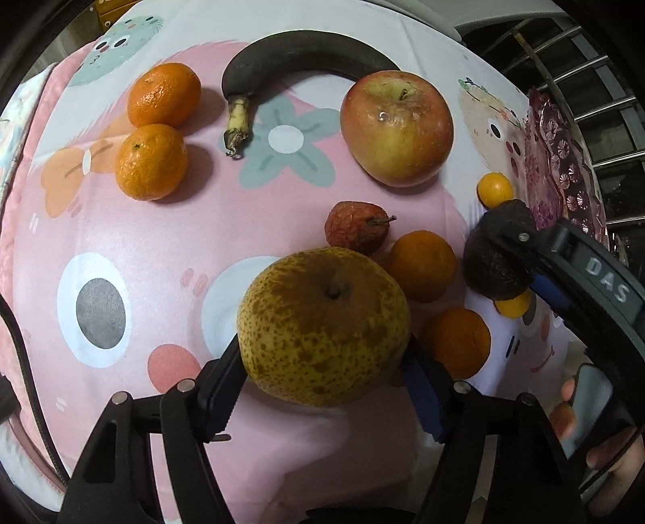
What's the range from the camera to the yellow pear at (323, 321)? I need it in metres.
0.076 metres.
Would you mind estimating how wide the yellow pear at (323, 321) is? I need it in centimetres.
6.3 centimetres.
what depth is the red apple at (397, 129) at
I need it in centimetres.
9.5 centimetres.
